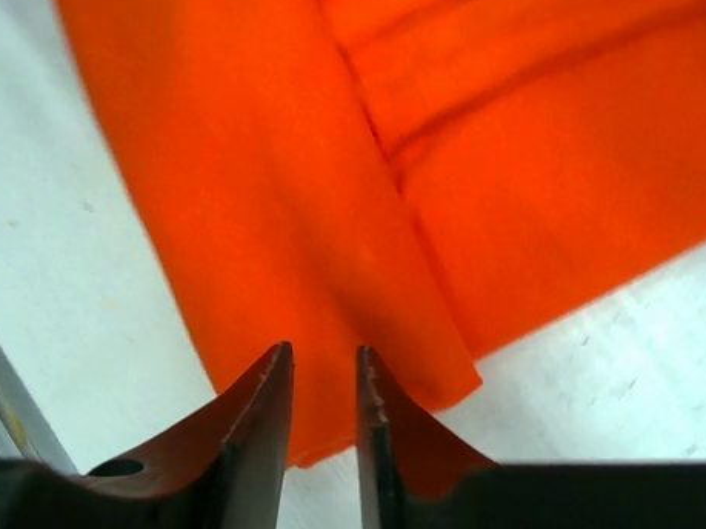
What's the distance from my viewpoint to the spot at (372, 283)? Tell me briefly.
Roughly 7.4 inches.
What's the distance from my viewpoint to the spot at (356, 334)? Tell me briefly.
Roughly 7.6 inches.
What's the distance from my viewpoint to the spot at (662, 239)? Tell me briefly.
Roughly 7.2 inches.
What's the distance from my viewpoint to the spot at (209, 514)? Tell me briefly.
Roughly 2.8 inches.
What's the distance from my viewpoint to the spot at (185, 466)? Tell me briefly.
Roughly 3.0 inches.
